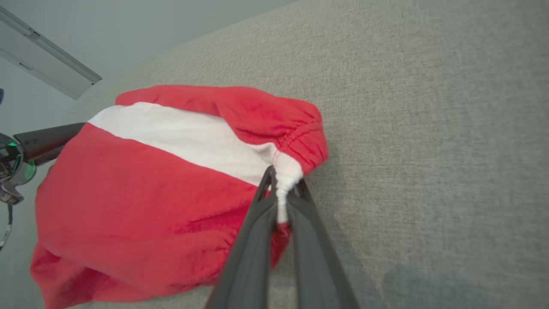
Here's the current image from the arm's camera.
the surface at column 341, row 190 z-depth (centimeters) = 11.7
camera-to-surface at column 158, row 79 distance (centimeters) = 28.7
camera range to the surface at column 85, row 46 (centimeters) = 72.8
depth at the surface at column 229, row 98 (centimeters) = 15.4
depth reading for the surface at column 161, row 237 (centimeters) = 14.1
